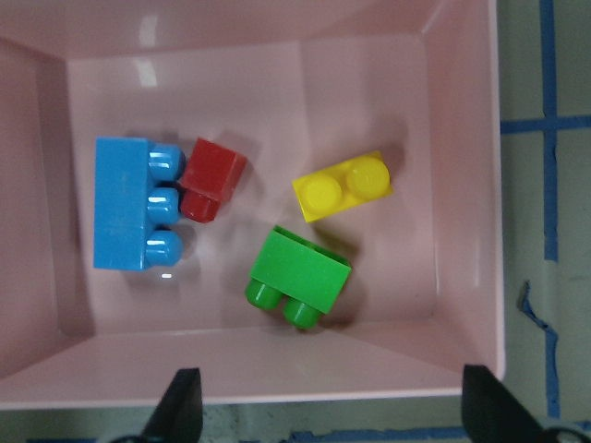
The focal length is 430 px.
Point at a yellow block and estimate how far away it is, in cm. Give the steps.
Pixel: (337, 188)
Edge pixels: (298, 201), (388, 170)
Size in the image = sqrt((388 - 298)^2 + (201 - 170)^2) = 95 px
Physical size ≈ 6.1 cm
Distance = focal length * physical size / size in the image = 430 * 6.1 / 95 = 27.6 cm
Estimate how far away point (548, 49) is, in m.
0.32
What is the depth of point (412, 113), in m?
0.32
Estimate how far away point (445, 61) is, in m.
0.28
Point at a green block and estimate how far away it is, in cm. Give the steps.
Pixel: (292, 267)
Edge pixels: (256, 260), (334, 299)
Size in the image = sqrt((334 - 256)^2 + (299 - 260)^2) = 87 px
Physical size ≈ 6.2 cm
Distance = focal length * physical size / size in the image = 430 * 6.2 / 87 = 30.6 cm
